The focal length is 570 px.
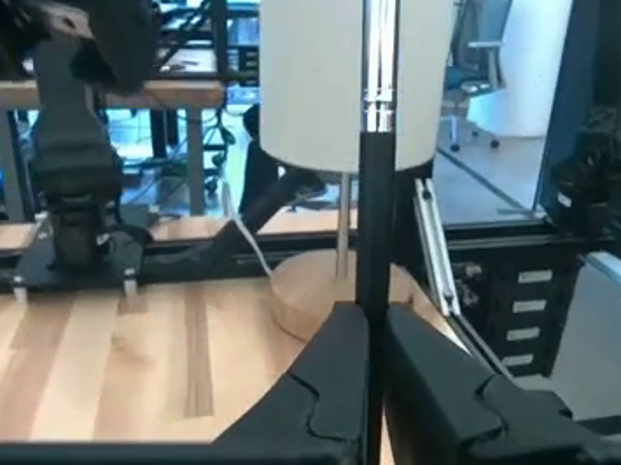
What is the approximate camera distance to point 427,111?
465 mm

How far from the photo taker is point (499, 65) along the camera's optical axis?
4.023 meters

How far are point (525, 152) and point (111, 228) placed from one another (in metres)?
3.855

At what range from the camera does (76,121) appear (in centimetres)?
55.3

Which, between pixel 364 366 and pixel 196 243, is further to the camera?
pixel 196 243

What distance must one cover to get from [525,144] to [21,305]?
408.6 cm

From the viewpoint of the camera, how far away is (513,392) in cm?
7.0

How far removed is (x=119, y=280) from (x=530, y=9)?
378.9cm

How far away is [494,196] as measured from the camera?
3.256 metres

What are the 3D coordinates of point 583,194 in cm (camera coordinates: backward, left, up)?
(-70.7, -34.5, 4.8)

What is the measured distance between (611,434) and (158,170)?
8.042 feet

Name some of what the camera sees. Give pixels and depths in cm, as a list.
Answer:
- thin brush (375, 88): 9.9 cm

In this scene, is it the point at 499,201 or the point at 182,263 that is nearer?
the point at 182,263

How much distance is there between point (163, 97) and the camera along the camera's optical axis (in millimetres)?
1809

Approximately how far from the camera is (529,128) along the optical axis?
3.867 meters

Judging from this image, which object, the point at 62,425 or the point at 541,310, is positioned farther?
the point at 541,310

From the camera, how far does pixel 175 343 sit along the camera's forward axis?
53.1 centimetres

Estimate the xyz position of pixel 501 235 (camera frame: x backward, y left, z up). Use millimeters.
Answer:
(-726, -246, -3)
